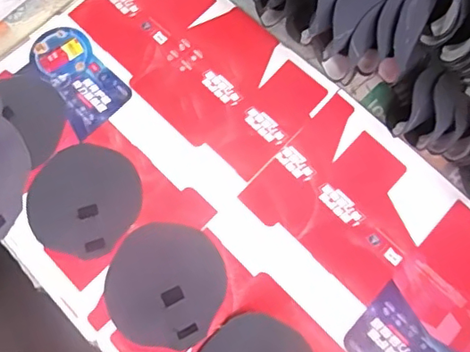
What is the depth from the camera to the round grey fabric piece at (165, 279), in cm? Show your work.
Opposite edges: (165, 222), (165, 348)
True size across the view ≈ 15.7 cm
Apparent size = 348 - 222 = 126 px
Focal length ≈ 530 px
Distance from the camera = focal length * true size / apparent size = 530 * 15.7 / 126 = 66.0 cm
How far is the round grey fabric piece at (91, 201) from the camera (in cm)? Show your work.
Opposite edges: (26, 204), (142, 204)
True size across the view ≈ 15.6 cm
Apparent size = 142 - 26 = 116 px
Distance from the camera = focal length * true size / apparent size = 530 * 15.6 / 116 = 71.3 cm
